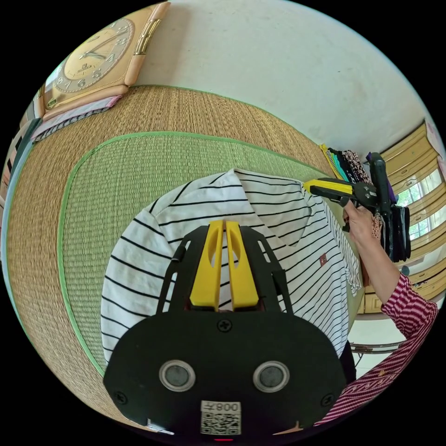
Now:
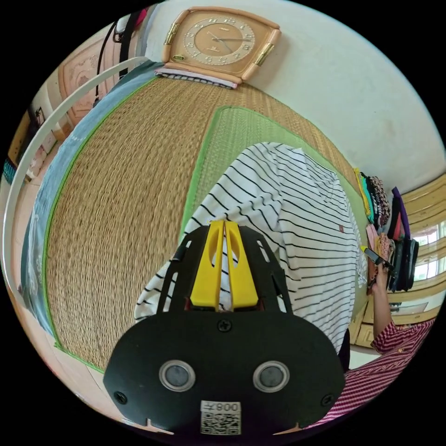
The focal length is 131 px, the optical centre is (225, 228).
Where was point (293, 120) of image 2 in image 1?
[222, 112]
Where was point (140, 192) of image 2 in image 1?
out of view
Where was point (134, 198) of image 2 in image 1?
out of view
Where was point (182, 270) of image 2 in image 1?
on the gripper
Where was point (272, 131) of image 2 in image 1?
[170, 158]
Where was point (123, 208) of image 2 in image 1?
out of view
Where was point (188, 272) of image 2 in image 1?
on the gripper
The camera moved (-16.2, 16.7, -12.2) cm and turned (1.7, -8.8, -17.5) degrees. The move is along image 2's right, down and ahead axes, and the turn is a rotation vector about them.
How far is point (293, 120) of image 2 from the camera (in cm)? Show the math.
Same point in image 1: (222, 112)
Lens distortion: too large to triangulate
Depth by eye ~ 39.4 cm
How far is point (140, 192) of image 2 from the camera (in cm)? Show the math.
Same point in image 1: out of view, so can't triangulate
Depth by eye ~ 17.0 cm
